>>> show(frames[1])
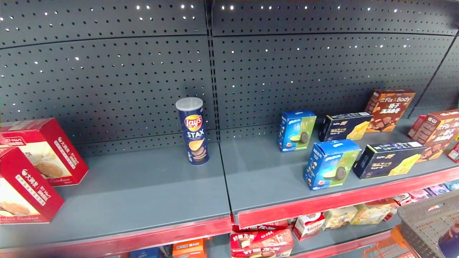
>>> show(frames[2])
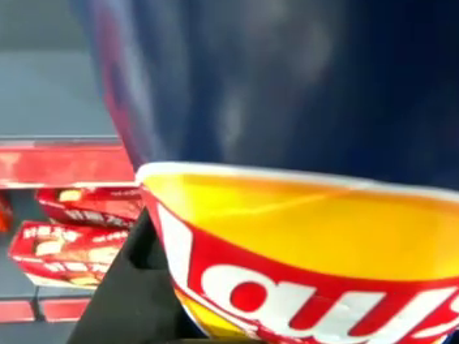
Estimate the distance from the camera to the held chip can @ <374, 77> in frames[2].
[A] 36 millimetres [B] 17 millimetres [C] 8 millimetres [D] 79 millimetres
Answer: A
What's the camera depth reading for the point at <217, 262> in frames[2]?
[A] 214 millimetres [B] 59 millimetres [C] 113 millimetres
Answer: B
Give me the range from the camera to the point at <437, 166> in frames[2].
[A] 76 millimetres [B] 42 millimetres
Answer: B
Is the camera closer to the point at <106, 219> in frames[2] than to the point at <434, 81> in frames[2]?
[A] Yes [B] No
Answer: B
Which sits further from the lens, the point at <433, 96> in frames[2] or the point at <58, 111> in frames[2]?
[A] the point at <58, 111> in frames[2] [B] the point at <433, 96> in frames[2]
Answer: A
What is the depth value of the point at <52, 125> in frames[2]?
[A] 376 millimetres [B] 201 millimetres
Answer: A
